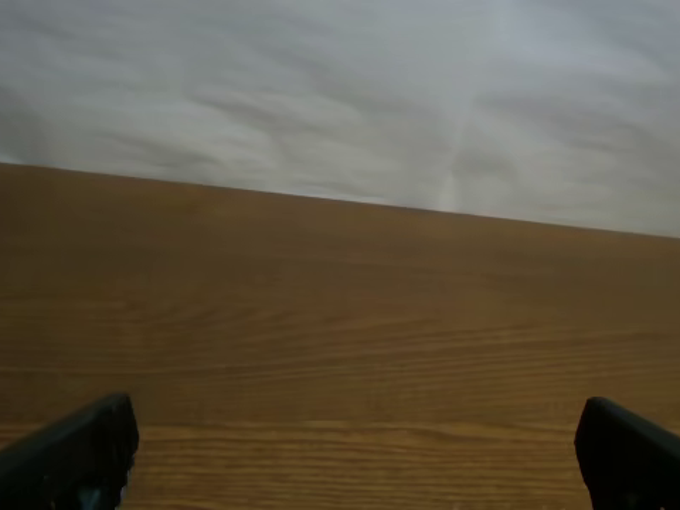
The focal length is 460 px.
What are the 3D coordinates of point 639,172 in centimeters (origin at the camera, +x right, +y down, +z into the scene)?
(45.6, -12.6, 68.2)

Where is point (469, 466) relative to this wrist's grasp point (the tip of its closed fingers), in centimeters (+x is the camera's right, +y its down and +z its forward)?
(8.3, 10.4, 20.3)

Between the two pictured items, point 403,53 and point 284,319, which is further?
point 403,53

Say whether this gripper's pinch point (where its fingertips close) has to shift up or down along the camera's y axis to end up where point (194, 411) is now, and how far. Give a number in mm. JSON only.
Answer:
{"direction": "down", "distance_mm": 67}

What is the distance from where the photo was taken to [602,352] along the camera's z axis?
17.28 inches

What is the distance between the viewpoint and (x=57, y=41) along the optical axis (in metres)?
0.514

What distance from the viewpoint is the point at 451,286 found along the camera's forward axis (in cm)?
49.6

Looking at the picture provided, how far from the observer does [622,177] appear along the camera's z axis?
683mm

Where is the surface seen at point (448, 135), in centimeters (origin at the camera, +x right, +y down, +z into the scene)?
(14.8, -16.3, 62.1)

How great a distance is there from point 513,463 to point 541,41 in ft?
1.664

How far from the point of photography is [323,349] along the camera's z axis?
377 millimetres

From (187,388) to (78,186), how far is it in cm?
35.9

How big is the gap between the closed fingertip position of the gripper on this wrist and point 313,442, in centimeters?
21.9

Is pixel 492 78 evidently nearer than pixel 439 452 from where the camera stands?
No

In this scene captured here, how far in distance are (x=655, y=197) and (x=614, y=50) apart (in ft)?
0.845

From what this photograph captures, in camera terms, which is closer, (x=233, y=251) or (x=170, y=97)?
(x=233, y=251)

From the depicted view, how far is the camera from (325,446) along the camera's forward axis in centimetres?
29.7

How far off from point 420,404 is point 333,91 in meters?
0.400

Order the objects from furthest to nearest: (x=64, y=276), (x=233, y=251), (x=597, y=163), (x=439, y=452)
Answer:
(x=597, y=163)
(x=233, y=251)
(x=64, y=276)
(x=439, y=452)

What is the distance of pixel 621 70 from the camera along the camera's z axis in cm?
59.8

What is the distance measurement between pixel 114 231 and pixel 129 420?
0.428 meters

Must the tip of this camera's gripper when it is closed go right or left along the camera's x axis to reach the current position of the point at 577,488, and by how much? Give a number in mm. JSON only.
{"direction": "right", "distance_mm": 155}

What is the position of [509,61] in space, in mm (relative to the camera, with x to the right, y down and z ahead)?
(217, -247, 579)

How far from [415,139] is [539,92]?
17.4cm

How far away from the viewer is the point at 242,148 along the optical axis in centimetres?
60.2

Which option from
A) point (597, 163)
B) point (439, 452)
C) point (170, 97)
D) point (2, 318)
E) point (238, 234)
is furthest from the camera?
point (597, 163)

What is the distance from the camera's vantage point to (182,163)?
1.979 feet
